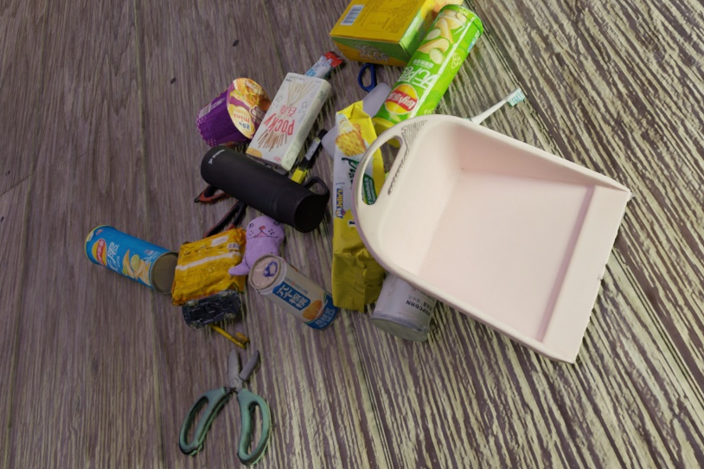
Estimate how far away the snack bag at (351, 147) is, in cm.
103.8
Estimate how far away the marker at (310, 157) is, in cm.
124.0
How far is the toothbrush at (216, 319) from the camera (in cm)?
118.7
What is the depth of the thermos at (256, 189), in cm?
121.6
